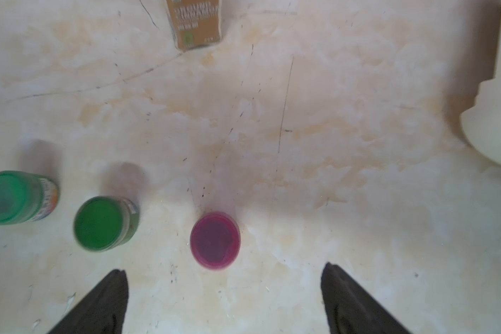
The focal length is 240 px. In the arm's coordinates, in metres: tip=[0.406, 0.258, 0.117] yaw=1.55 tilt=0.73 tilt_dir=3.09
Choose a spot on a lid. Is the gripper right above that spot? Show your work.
Lid: pixel (216, 237)
Spot straight below the gripper: (222, 257)
Offset right in the picture ~ -0.004 m
Offset up in the picture ~ 0.011 m
Picture right, in the arm's axes = (cos(yaw), sin(yaw)) = (cos(1.55), sin(1.55)) = (0.021, 1.000)
Picture up, in the arm's axes = (-sin(yaw), cos(yaw)) = (-1.000, 0.021)
Move = offset right * picture right + offset up * picture up = -0.004 * (0.021, 1.000) + 0.011 * (-1.000, 0.021) = (-0.011, -0.004) m
Goal = tip + move = (0.406, 0.258) + (-0.011, -0.004) = (0.395, 0.254) m
Length of the move = sqrt((-0.011)**2 + (-0.004)**2) = 0.012 m
Lined up (within 0.02 m)? 0.012 < 0.02, so yes
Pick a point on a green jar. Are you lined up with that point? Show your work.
Green jar: pixel (17, 196)
Spot straight below the gripper: (222, 257)
Offset right in the picture ~ -0.134 m
Offset up in the picture ~ 0.034 m
Picture right, in the arm's axes = (cos(yaw), sin(yaw)) = (cos(1.55), sin(1.55)) = (0.021, 1.000)
Picture up, in the arm's axes = (-sin(yaw), cos(yaw)) = (-1.000, 0.021)
Move = offset right * picture right + offset up * picture up = -0.134 * (0.021, 1.000) + 0.034 * (-1.000, 0.021) = (-0.037, -0.133) m
Goal = tip + move = (0.406, 0.258) + (-0.037, -0.133) = (0.369, 0.125) m
Length of the move = sqrt((-0.037)**2 + (-0.133)**2) = 0.138 m
Lined up (within 0.02 m)? 0.138 >= 0.02, so no
